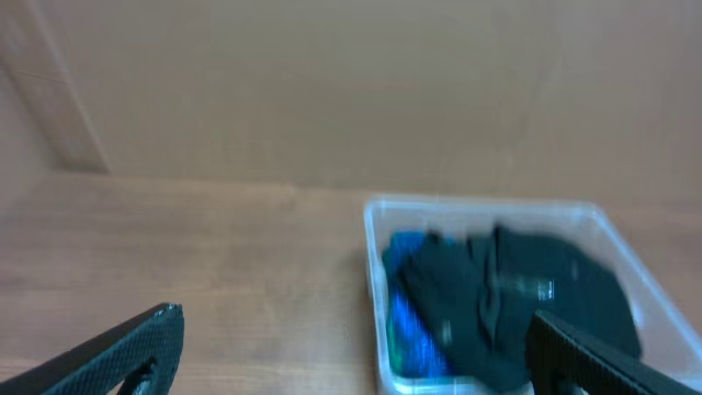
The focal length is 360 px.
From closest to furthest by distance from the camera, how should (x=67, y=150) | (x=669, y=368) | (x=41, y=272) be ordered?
(x=669, y=368)
(x=41, y=272)
(x=67, y=150)

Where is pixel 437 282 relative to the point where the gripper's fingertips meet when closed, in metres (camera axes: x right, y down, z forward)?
(0.101, 0.066, 0.329)

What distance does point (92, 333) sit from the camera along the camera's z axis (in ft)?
1.600

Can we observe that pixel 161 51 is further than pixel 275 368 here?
Yes

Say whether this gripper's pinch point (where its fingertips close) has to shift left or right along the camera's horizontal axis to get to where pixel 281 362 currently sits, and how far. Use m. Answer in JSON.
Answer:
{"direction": "left", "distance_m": 0.096}

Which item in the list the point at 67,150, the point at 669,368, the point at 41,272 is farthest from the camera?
the point at 67,150

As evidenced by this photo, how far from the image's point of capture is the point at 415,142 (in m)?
0.700

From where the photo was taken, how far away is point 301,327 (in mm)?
522

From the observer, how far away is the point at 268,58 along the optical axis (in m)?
0.580

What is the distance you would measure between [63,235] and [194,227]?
0.212 m

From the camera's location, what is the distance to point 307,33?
55.5 centimetres

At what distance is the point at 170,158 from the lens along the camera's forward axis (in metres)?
0.710

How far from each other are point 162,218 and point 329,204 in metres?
0.307

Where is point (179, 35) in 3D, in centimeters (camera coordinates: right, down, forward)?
(-27.0, -25.5, 55.1)

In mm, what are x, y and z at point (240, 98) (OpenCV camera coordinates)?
(-197, -177, 626)

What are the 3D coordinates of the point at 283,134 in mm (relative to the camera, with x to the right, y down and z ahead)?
(-132, -123, 679)

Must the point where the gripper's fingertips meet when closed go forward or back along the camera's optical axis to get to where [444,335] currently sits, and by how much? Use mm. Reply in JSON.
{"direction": "forward", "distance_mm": 295}

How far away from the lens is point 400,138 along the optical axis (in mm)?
693

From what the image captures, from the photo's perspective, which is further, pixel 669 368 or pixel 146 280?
pixel 146 280

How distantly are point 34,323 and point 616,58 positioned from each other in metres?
0.989

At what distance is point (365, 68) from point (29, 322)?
24.44 inches

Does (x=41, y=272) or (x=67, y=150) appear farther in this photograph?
(x=67, y=150)

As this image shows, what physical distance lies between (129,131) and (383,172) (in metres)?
0.496

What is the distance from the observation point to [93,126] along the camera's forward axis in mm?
656

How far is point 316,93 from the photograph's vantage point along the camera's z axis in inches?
24.57

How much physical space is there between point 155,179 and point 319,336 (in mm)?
468

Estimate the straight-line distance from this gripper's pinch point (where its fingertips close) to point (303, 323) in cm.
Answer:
46.4
